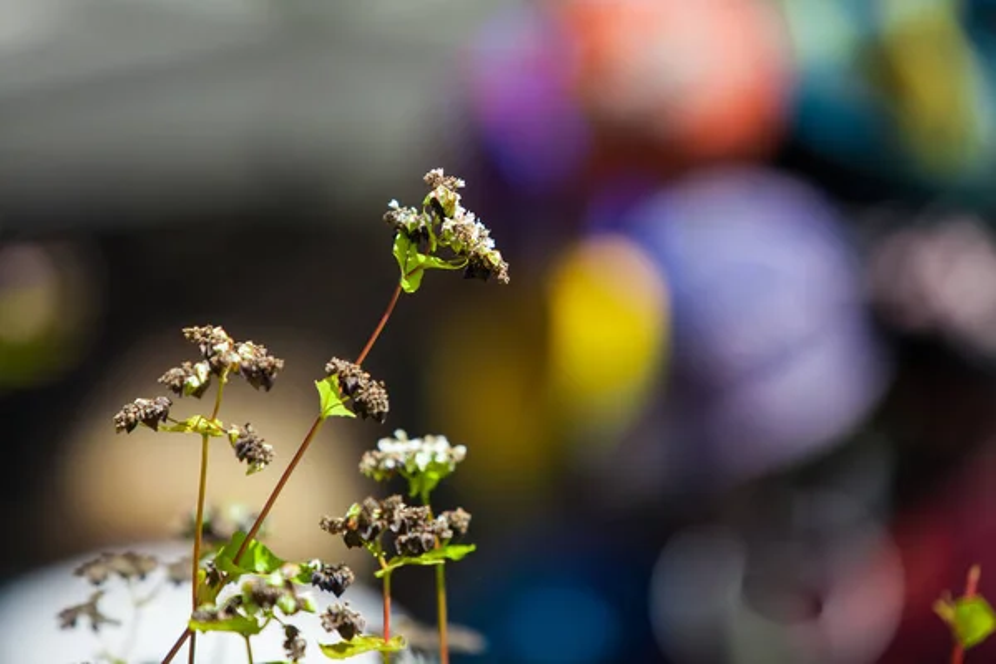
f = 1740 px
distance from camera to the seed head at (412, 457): 343 millimeters
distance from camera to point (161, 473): 507 millimeters
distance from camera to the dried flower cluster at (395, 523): 324 millimeters
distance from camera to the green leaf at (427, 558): 330 millimeters
